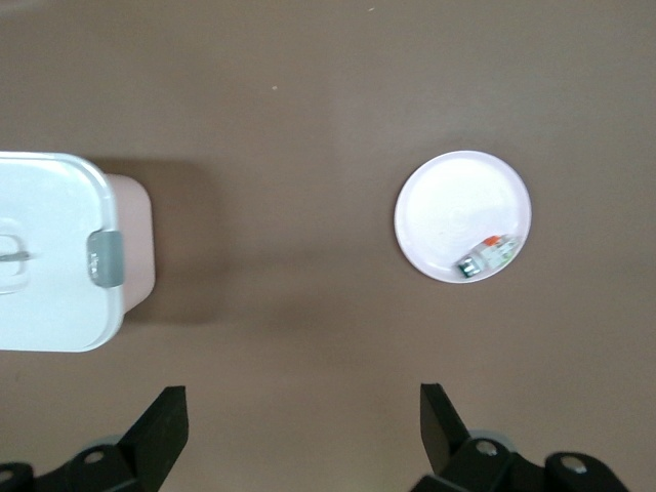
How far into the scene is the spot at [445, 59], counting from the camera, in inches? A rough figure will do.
21 inches
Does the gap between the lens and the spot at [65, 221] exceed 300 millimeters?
yes
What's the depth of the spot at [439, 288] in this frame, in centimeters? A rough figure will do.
59 centimeters
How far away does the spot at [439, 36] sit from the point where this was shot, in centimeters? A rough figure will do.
53 centimeters
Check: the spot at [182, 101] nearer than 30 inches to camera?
yes
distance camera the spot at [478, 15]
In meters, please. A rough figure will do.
0.52 meters
